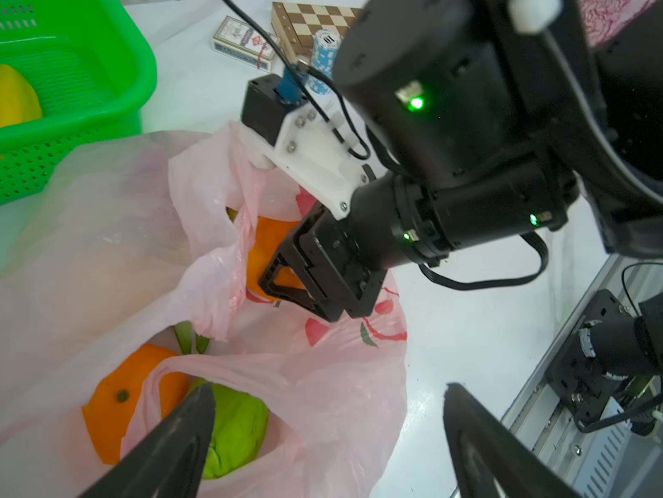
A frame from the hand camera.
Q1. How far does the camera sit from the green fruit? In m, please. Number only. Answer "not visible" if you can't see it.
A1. 0.205

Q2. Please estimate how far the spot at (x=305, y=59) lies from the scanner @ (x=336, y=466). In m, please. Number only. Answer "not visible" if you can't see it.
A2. not visible

